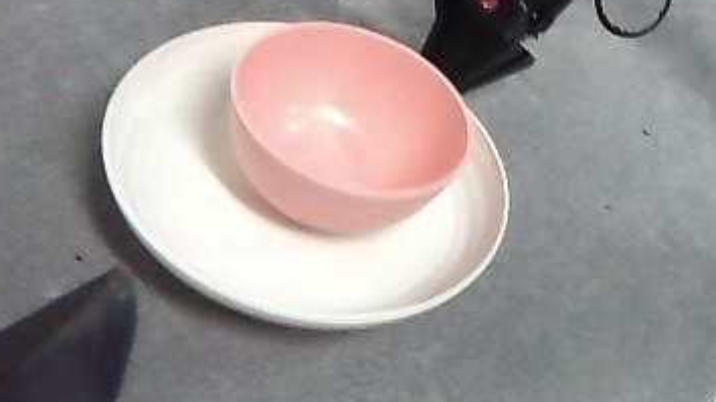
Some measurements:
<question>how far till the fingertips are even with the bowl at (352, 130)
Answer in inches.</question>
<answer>Measured along the approach axis, the fingertips are short of the bowl by 14.0 inches.</answer>
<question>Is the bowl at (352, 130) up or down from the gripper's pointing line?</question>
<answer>In the gripper's own frame, pointing straight at the bowl at (352, 130) requires the gripper to move down.</answer>
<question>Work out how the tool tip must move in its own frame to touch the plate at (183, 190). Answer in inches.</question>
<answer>The TCP reaches the plate at (183, 190) after a tool-frame translation of 5.8 inches to the left, 5.7 inches down and 11.8 inches forward.</answer>
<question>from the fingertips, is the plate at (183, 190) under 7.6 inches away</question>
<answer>no</answer>
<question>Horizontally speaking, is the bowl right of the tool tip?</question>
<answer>no</answer>
